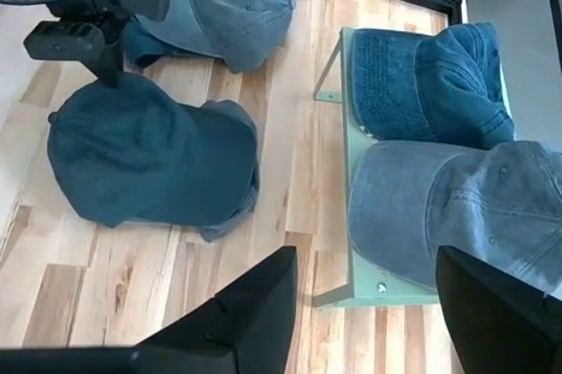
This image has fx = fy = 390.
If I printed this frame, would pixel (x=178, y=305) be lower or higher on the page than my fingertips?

Pixel (x=178, y=305) is lower in the frame.

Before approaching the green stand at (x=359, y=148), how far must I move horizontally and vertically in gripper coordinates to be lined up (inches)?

The gripper should go 0.6 in right and 1.9 in down.

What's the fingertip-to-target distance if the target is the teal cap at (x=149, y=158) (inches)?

Estimated at 15.5 in.

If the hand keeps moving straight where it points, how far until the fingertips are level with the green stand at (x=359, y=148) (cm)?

About 32.4 cm, forward only.

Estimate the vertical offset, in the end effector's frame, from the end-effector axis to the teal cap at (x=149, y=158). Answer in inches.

For the arm to point straight at the teal cap at (x=149, y=158), its up/down shift in the gripper's own frame is 2.3 in down.

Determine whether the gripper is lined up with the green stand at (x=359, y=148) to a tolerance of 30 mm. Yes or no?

No

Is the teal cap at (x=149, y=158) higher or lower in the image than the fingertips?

In the image, the teal cap at (x=149, y=158) appears higher than the fingertips.

